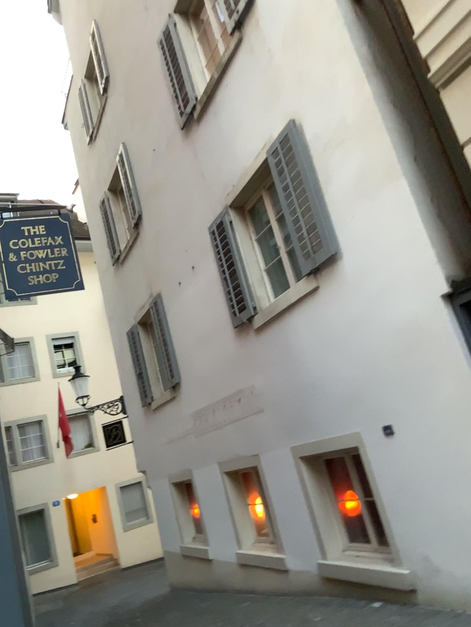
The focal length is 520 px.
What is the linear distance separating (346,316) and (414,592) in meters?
2.32

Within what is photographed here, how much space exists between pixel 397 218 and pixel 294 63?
75.3 inches

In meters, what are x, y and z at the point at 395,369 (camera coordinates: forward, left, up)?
(4.16, -1.29, -0.50)

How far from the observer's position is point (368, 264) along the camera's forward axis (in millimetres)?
4297

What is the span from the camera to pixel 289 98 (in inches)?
194

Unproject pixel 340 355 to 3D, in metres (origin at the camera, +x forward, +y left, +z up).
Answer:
(4.70, -0.96, -0.44)

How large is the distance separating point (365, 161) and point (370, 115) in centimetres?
35

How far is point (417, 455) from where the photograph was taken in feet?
13.3

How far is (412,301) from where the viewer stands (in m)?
3.94

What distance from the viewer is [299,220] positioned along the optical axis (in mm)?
4953

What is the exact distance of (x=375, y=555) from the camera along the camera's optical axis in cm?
473

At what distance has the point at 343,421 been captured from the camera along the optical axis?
4777mm

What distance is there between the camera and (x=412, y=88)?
14.2 ft

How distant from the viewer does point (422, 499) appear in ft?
13.3

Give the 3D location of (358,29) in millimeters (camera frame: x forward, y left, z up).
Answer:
(4332, -1032, 2315)

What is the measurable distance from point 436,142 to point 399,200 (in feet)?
2.05
